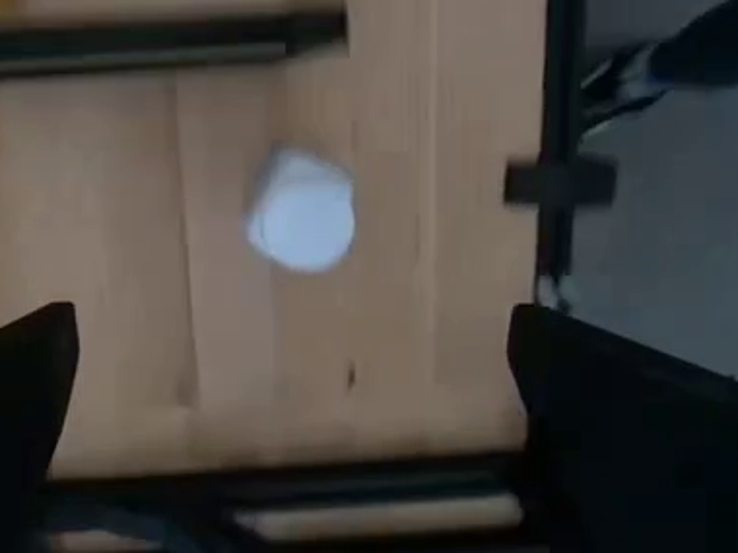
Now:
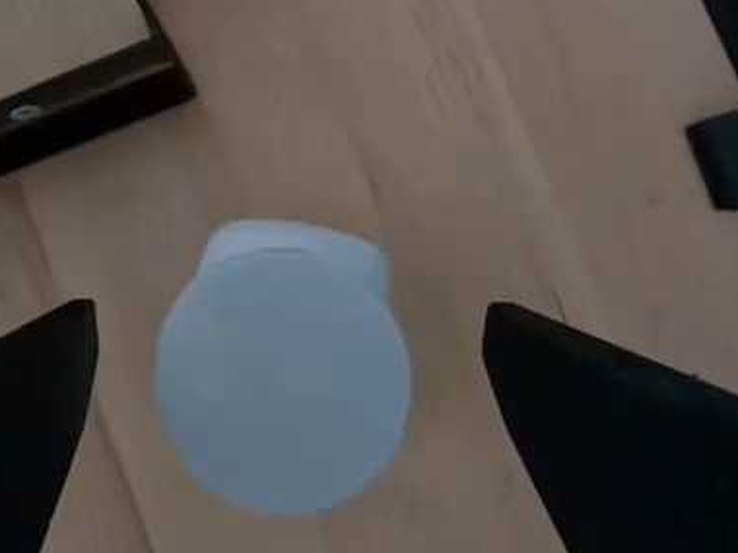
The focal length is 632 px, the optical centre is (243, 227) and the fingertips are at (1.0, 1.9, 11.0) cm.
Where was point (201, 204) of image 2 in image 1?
[268, 125]
